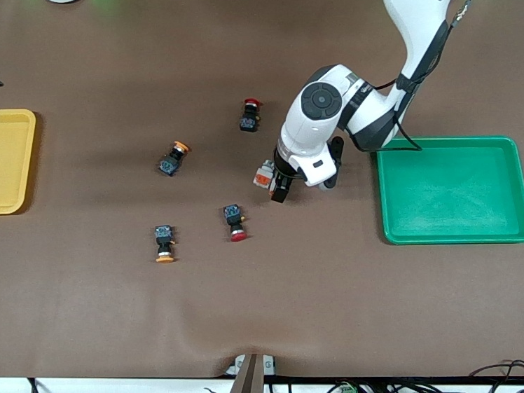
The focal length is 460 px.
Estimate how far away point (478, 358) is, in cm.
95.3
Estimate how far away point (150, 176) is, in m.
1.102
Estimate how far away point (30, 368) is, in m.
0.959
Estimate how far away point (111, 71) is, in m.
1.200
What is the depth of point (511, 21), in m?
1.239
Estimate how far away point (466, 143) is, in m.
1.107
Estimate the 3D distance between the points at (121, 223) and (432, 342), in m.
0.730
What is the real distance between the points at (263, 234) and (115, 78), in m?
0.554
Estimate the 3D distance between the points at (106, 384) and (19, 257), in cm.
34.1
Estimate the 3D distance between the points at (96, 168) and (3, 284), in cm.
32.4
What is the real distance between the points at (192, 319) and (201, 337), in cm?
4.2
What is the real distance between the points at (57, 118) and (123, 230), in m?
0.347
